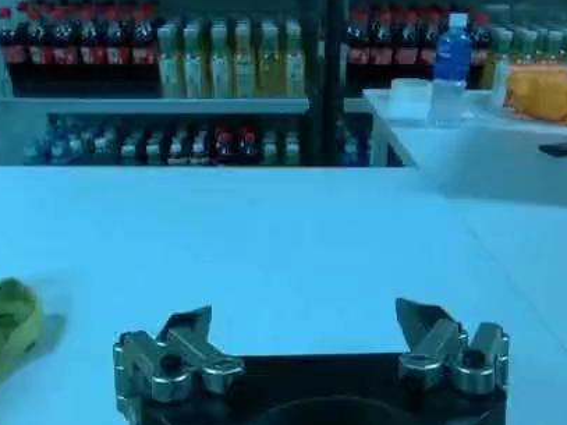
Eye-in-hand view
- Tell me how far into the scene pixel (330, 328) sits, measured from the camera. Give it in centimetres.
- Roughly 39.7 cm
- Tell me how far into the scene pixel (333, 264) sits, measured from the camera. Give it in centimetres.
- Roughly 48.1 cm
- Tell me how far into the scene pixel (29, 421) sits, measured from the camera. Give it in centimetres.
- Roughly 30.1 cm
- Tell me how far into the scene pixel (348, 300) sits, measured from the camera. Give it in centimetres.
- Roughly 43.0 cm
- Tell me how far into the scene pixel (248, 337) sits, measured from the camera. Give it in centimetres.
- Roughly 38.6 cm
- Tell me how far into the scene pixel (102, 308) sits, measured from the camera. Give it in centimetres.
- Roughly 40.5 cm
